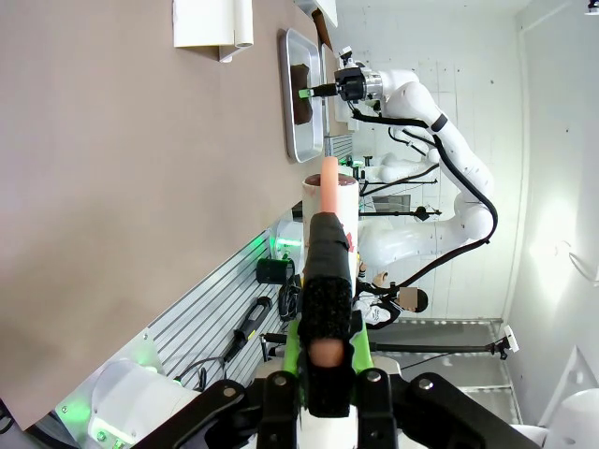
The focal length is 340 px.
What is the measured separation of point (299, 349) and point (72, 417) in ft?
1.438

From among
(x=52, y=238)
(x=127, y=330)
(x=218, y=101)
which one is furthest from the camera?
(x=218, y=101)

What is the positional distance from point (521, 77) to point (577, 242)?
202.2cm

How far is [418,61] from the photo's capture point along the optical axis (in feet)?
10.989

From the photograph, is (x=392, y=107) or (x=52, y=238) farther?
(x=392, y=107)

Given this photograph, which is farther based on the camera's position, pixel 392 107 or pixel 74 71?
pixel 392 107

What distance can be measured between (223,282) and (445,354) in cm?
365.7

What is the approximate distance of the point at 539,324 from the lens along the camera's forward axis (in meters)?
2.803

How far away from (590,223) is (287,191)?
100.02 inches

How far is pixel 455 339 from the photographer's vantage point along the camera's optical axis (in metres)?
3.928

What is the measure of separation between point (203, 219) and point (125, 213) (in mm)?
163

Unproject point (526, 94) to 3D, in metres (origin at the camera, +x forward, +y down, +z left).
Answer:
(2.995, -1.506, -2.539)

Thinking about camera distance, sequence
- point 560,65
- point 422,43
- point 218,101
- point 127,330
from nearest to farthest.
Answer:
point 127,330 < point 218,101 < point 560,65 < point 422,43

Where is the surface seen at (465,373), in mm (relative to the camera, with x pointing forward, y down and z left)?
(3284, 1625, -1874)

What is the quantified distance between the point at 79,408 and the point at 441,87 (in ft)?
13.208

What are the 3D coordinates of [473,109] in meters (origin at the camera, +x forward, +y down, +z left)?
(3.345, -1.356, -1.967)

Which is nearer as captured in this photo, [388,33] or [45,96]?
[45,96]

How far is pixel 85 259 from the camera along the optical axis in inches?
11.19

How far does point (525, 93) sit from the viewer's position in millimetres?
3006

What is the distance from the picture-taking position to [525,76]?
292.9cm

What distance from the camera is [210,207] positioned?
50.8cm

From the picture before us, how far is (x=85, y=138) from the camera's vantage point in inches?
10.92

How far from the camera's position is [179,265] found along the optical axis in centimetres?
43.8
